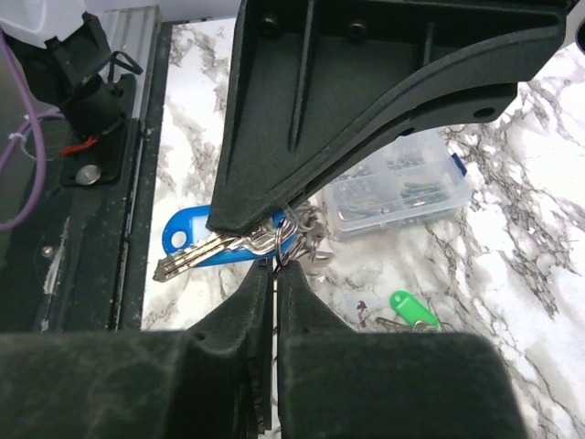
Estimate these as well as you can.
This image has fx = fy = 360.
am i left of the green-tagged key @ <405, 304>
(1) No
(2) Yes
(2)
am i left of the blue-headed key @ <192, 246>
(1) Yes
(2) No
(2)
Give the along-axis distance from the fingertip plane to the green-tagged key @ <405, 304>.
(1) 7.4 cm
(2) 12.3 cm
(1)
